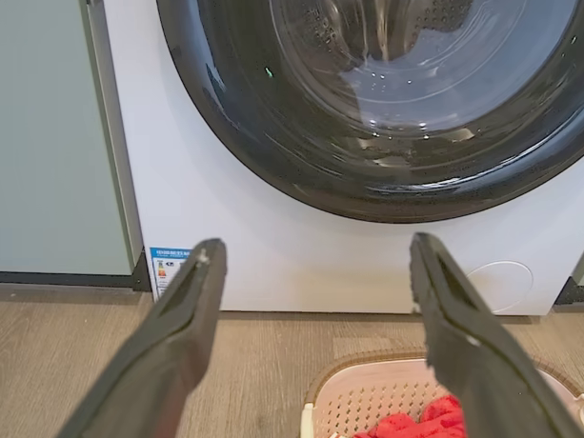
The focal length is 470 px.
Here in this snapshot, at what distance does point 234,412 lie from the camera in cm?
60.3

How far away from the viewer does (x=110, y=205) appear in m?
0.586

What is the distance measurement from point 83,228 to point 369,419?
0.417 meters

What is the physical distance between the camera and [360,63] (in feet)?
1.580

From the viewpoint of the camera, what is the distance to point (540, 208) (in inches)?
22.31

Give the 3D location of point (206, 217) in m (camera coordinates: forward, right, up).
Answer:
(0.582, -0.103, 0.002)

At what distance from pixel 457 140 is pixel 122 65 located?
1.154 ft

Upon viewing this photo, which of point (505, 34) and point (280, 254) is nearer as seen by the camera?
point (505, 34)

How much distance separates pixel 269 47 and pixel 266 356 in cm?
42.0

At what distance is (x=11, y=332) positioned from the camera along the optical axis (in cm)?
69.6

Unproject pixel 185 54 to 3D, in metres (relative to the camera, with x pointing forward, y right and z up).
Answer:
(0.424, -0.096, 0.149)

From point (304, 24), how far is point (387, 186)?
0.193m

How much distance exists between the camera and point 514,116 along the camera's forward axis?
469mm

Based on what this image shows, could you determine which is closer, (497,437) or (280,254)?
(497,437)

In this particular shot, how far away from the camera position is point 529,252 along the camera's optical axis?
2.029 feet

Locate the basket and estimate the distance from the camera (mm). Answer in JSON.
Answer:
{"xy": [371, 409], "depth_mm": 533}

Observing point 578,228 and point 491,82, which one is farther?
point 578,228

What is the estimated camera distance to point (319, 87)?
1.601 feet
